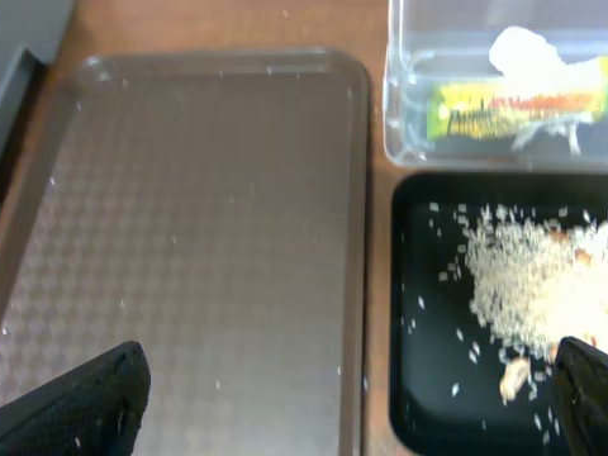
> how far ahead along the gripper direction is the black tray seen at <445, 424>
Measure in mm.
roughly 121mm
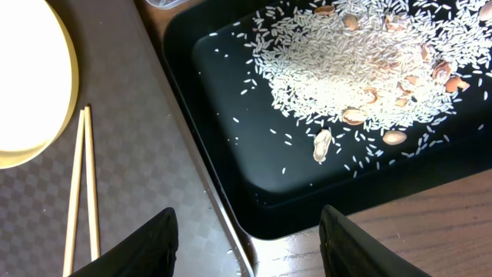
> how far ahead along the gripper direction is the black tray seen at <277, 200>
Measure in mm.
roughly 115mm
